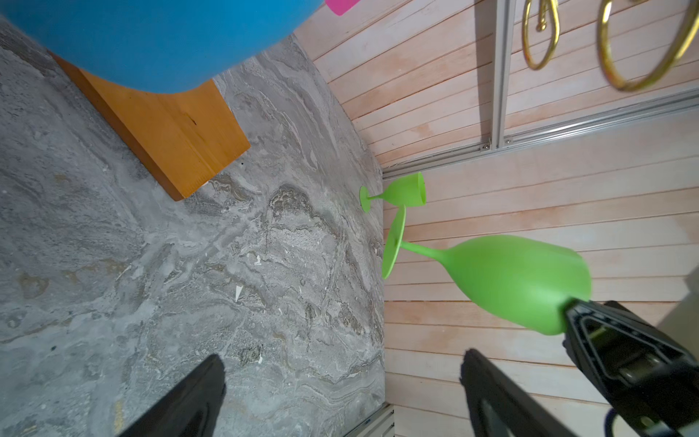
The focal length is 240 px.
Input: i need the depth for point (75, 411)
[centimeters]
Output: 17.9 cm
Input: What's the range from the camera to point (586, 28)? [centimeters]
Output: 50.4 cm
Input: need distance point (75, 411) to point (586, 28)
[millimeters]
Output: 922 mm
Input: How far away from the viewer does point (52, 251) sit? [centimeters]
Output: 17.9 cm
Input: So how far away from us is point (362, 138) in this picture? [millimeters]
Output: 765 mm
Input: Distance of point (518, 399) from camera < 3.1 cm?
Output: No
